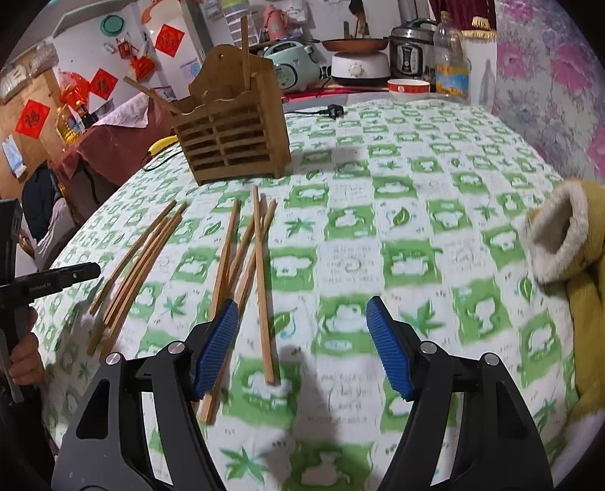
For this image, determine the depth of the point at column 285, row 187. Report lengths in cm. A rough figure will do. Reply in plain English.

The point at column 285, row 187 is at a depth of 27 centimeters.

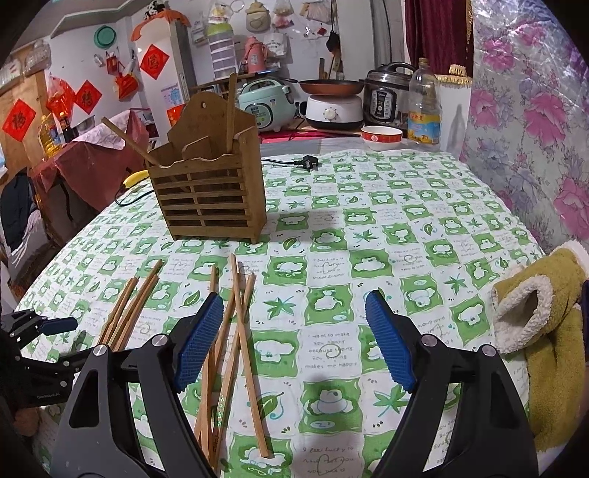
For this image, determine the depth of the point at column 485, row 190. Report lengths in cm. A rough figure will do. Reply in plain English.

The point at column 485, row 190 is at a depth of 34 centimeters.

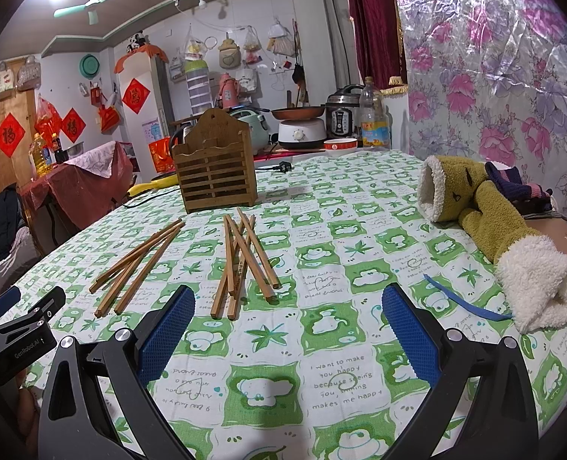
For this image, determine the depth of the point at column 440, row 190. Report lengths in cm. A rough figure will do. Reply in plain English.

The point at column 440, row 190 is at a depth of 21 centimeters.

